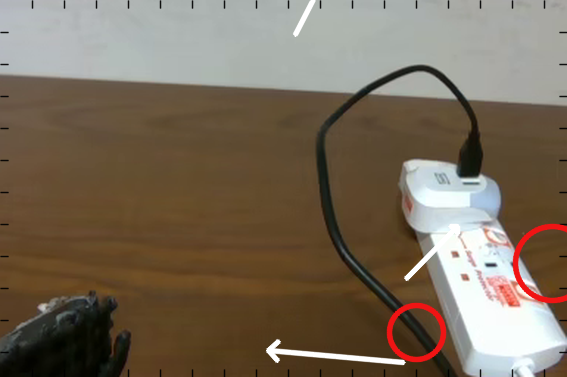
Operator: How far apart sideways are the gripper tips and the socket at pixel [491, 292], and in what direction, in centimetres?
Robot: 9.5 cm to the right.
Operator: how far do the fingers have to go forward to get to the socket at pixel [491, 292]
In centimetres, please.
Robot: 16.8 cm.
